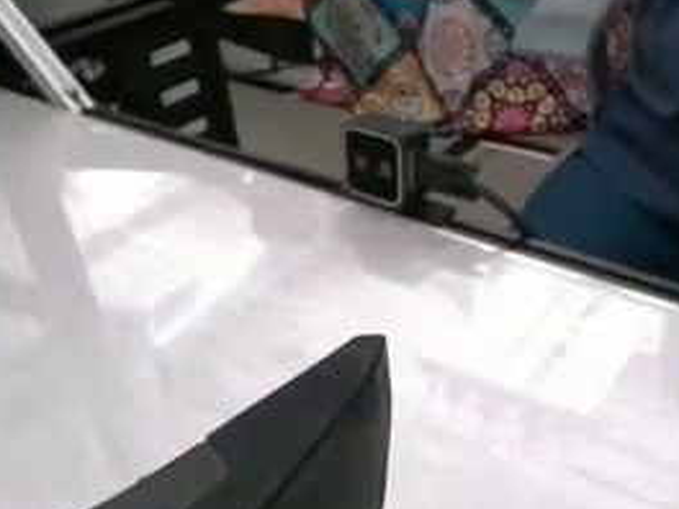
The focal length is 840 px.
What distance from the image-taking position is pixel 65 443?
1.306 ft

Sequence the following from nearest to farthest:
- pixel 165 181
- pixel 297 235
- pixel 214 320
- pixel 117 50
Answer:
pixel 214 320, pixel 297 235, pixel 165 181, pixel 117 50

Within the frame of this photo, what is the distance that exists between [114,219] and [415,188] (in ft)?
0.751

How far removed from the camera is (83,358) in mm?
456

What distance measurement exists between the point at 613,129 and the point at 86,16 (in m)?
0.475

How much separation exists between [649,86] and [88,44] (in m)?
0.486

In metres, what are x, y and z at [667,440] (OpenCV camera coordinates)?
(0.142, 0.081, 0.346)

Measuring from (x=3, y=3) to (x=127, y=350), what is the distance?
1.361 feet

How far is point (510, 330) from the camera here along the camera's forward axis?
1.412ft

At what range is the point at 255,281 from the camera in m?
0.504

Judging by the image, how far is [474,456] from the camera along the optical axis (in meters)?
0.356

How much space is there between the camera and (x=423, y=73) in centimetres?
187.7

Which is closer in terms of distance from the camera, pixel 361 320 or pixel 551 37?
pixel 361 320

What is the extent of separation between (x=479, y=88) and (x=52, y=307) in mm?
1405

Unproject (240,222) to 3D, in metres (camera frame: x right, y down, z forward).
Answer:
(-0.064, -0.022, 0.575)

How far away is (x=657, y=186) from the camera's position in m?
0.601

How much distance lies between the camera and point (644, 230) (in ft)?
1.958

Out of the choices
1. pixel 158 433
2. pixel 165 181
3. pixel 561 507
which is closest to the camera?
pixel 561 507

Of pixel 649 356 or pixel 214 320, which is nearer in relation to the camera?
pixel 649 356

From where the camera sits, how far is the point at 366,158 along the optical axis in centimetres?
48.6

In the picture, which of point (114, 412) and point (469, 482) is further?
point (114, 412)

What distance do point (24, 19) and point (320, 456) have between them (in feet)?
2.457

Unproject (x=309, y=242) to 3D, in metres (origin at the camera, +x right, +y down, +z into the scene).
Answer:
(-0.017, -0.007, 0.538)
